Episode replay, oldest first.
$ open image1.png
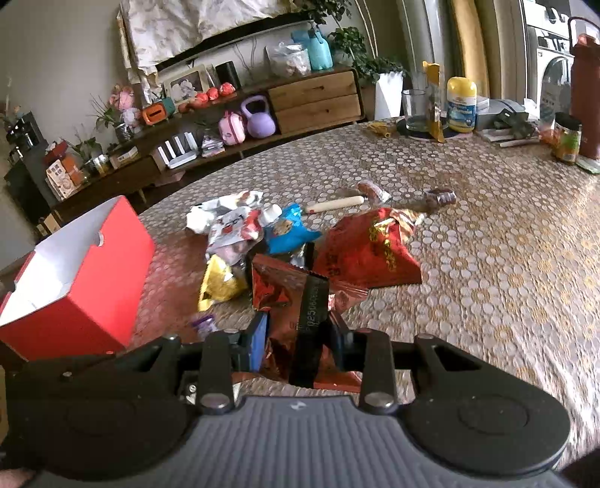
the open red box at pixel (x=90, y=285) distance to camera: 0.251 meters
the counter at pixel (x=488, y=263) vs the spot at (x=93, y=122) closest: the counter at pixel (x=488, y=263)
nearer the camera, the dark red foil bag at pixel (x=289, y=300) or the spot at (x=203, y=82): the dark red foil bag at pixel (x=289, y=300)
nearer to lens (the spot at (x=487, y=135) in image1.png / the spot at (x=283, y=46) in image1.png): the spot at (x=487, y=135) in image1.png
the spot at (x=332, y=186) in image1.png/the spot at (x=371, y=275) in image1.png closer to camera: the spot at (x=371, y=275) in image1.png
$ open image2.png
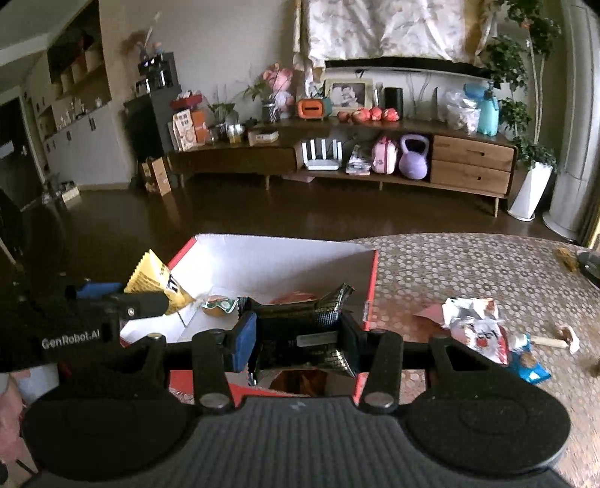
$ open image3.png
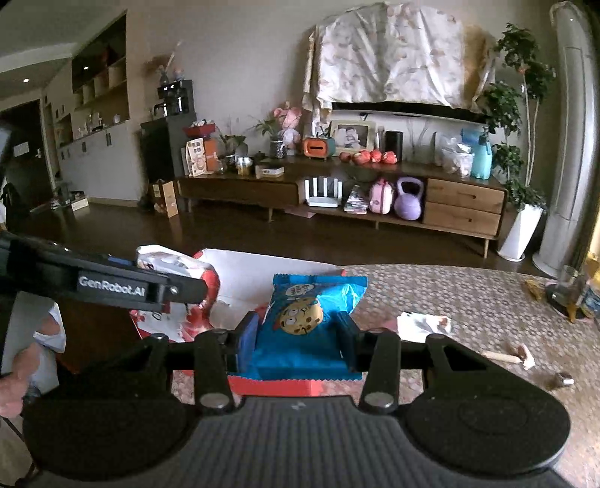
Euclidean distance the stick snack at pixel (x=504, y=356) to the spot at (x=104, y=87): 3.958 meters
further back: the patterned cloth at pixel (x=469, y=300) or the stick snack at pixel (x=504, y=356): the patterned cloth
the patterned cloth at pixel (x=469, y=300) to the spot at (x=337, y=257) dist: 1.168 meters
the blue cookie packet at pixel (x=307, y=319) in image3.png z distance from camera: 0.128 meters
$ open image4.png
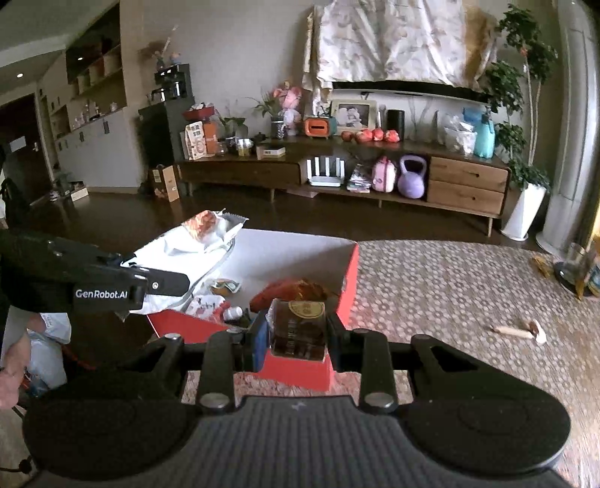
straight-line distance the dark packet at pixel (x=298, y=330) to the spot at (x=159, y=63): 2.933 meters
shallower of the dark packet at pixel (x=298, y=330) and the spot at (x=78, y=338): the dark packet at pixel (x=298, y=330)
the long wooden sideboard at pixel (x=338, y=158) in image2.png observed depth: 1.787 meters
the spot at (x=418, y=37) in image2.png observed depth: 1.184 meters
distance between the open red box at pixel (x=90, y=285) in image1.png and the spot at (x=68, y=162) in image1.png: 2.363 meters
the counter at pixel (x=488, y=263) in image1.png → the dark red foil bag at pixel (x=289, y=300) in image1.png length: 0.234 meters
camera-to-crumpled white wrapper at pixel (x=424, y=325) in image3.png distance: 0.413 meters
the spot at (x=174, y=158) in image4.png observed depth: 2.249 meters
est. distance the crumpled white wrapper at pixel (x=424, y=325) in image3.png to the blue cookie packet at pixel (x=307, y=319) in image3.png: 0.361 meters
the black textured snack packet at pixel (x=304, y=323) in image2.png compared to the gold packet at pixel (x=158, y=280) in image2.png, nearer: the black textured snack packet
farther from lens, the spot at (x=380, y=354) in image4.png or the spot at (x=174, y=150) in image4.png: the spot at (x=174, y=150) in image4.png
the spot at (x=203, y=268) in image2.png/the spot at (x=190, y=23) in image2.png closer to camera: the spot at (x=203, y=268) in image2.png
